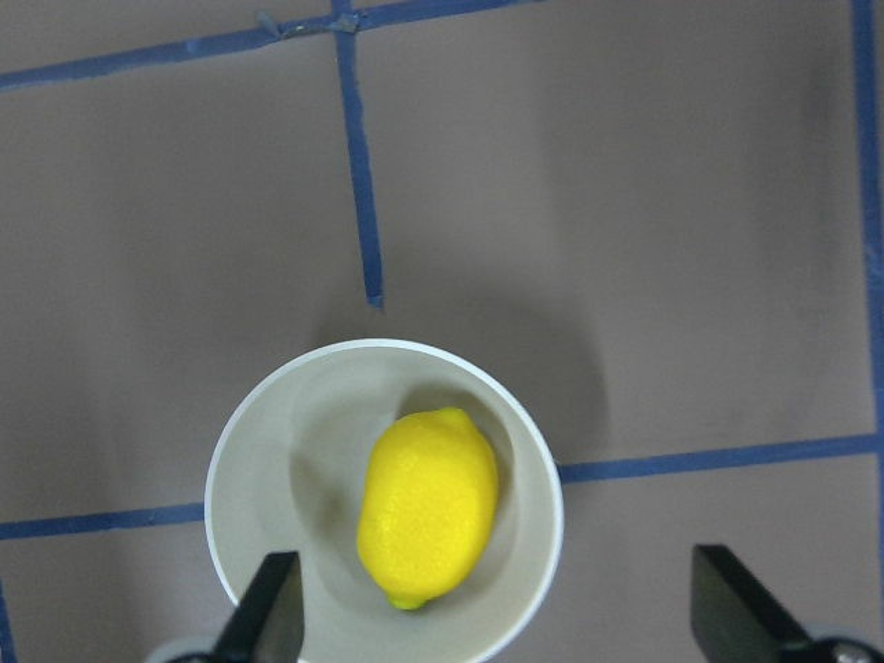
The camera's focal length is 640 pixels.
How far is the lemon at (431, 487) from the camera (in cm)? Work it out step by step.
Physical span ≈ 9.6 cm
Edges: (413, 609), (443, 409)
Apparent span = √((443 − 413)² + (609 − 409)²) = 202 px
Depth = focal length × physical span / apparent span = 640 × 9.6 / 202 = 30.4 cm
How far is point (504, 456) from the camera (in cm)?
31.7
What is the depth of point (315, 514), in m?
0.34
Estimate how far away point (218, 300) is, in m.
0.33
